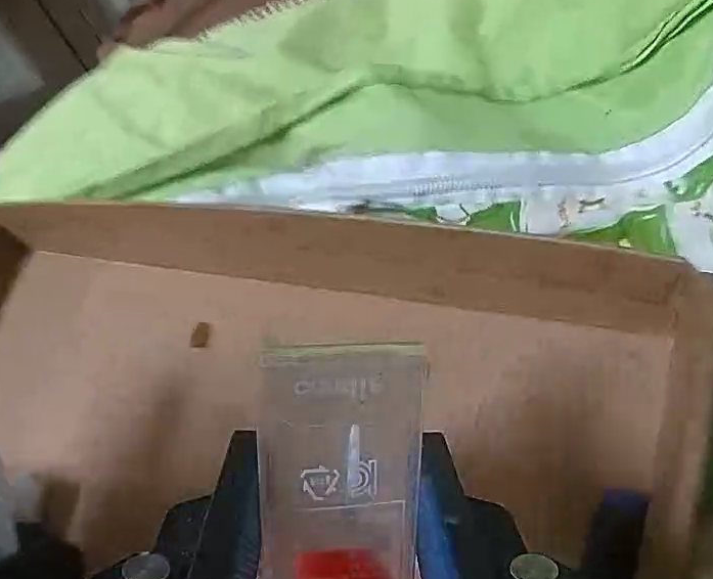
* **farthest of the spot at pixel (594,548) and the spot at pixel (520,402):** the spot at pixel (520,402)
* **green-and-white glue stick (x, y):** green-and-white glue stick not found
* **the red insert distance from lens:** 4.3 in
